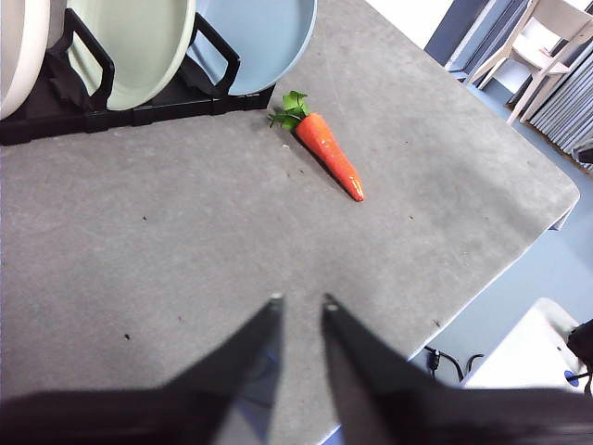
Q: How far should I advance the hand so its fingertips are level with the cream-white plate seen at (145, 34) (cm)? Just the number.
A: 37.5
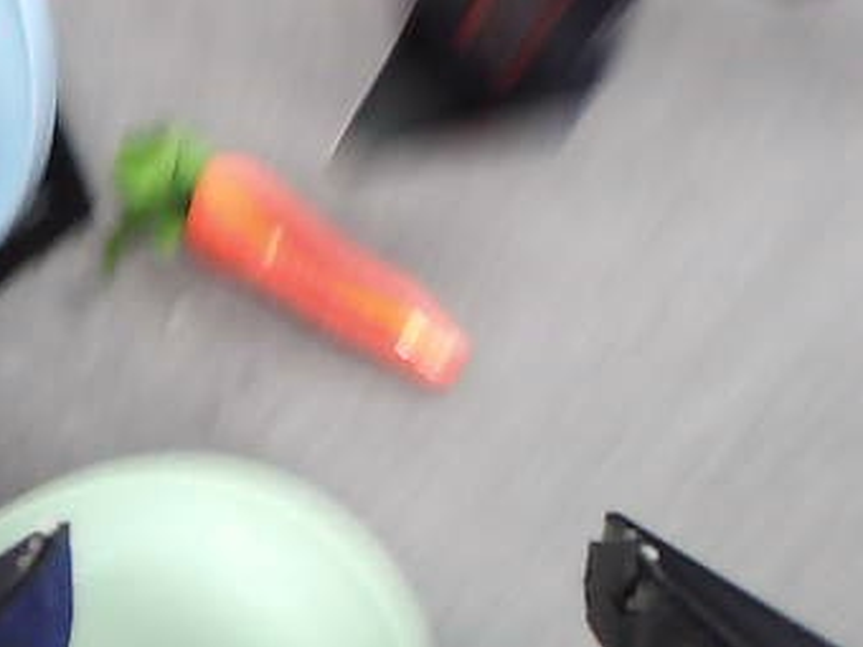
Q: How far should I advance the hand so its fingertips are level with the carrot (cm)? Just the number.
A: 35.7
